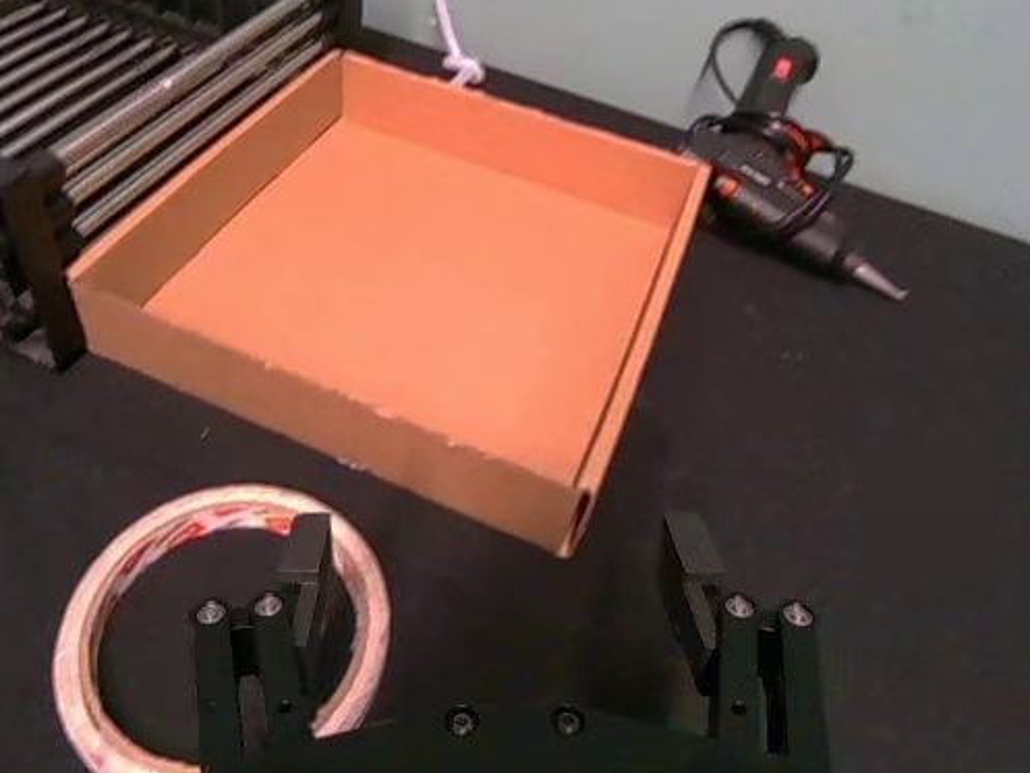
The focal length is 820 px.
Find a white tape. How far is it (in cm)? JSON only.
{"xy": [231, 508], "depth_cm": 26.4}
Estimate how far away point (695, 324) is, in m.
0.357
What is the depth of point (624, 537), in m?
0.277
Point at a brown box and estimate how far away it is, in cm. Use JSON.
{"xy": [411, 272], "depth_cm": 36.2}
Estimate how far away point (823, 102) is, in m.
0.447
